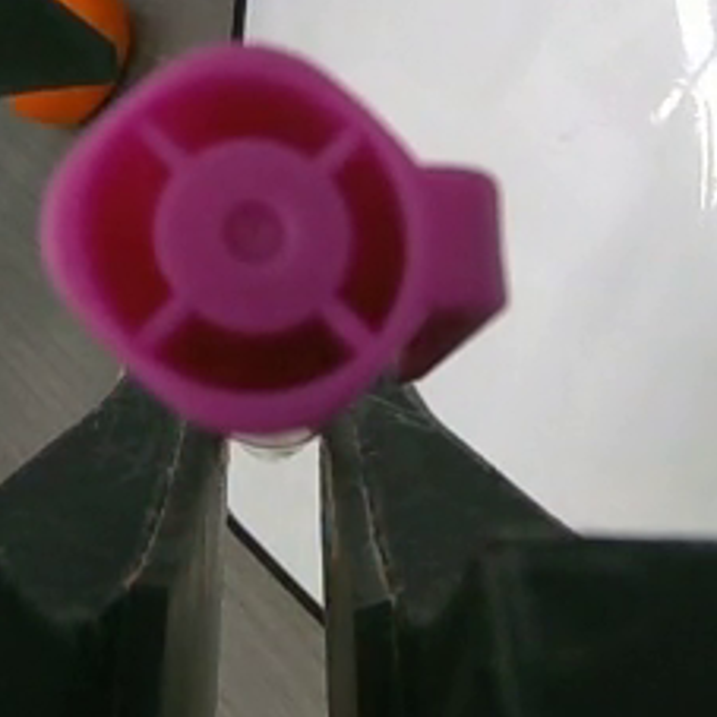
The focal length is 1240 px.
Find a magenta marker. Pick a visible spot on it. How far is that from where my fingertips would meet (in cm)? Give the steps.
Where the fingertips would meet: pixel (275, 335), depth ≈ 14.9 cm
Magenta marker: pixel (241, 232), depth ≈ 7.0 cm
Forward = object depth - fingertip depth = 7.0 - 14.9 = -7.9 cm
Right of the fingertips ≈ 0.0 cm
Down from the fingertips ≈ -1.5 cm
Distance = √(forward² + right² + down²) = √((-7.9)² + 0.0² + (-1.5)²) = 8.0 cm
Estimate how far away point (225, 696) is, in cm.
44.2
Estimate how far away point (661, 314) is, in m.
0.27
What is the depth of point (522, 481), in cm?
30.9
